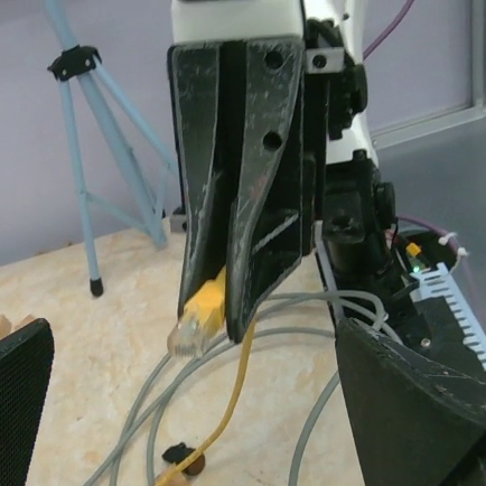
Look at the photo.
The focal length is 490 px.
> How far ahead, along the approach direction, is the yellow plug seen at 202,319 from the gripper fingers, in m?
0.010 m.
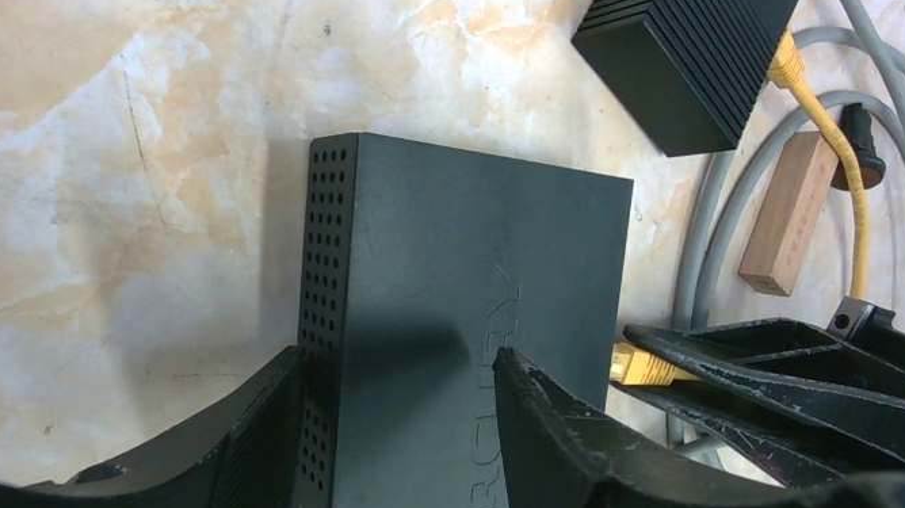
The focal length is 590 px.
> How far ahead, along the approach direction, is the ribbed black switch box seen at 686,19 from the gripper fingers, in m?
0.102 m.
